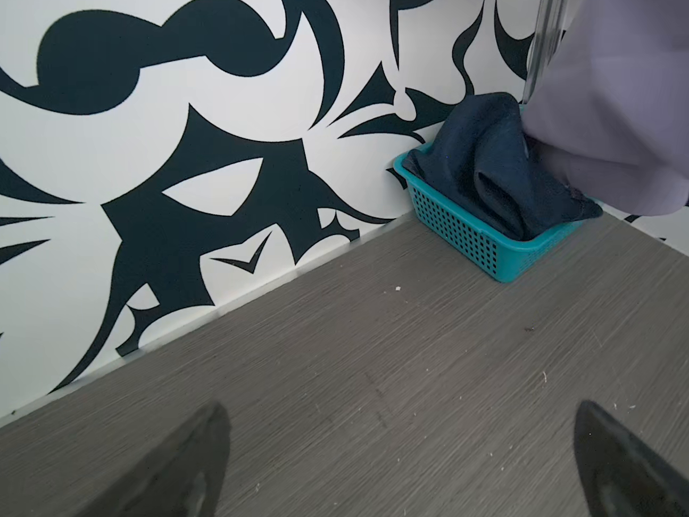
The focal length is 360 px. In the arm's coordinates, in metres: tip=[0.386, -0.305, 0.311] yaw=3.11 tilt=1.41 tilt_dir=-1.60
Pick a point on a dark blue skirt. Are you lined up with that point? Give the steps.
Dark blue skirt: pixel (491, 170)
Where the gripper would land if it went straight down: below the picture
Gap right in the picture ≈ 0.107 m
Gap up in the picture ≈ 0.298 m
Picture right, in the arm's axes = (cos(yaw), sin(yaw)) = (cos(3.11), sin(3.11)) = (-1.000, 0.032)
Picture up, in the arm's axes = (-sin(yaw), cos(yaw)) = (-0.032, -1.000)
Move = gap right × picture right + gap up × picture up = 0.107 × (-1.000, 0.032) + 0.298 × (-0.032, -1.000) = (-0.117, -0.295) m
Goal = tip + move = (0.386, -0.305) + (-0.117, -0.295) = (0.269, -0.600) m
Distance to move = √((-0.117)² + (-0.295)²) = 0.317 m
Lined up (within 0.02 m)? 0.317 ≥ 0.02, so no
